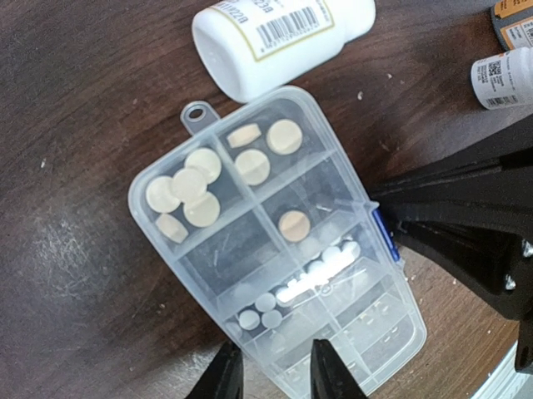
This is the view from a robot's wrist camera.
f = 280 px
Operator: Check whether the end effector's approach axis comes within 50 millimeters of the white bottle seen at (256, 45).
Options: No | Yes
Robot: No
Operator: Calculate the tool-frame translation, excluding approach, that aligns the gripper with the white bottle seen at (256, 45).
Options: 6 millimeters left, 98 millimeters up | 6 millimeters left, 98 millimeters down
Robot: 6 millimeters left, 98 millimeters up
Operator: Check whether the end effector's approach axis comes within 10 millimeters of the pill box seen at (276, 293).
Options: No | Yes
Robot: No
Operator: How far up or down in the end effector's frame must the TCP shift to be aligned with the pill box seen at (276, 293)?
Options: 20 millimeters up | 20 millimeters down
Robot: 20 millimeters up
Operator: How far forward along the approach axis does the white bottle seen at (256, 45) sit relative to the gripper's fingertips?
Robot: 12 millimeters
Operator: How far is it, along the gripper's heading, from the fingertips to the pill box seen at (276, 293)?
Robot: 11 millimeters
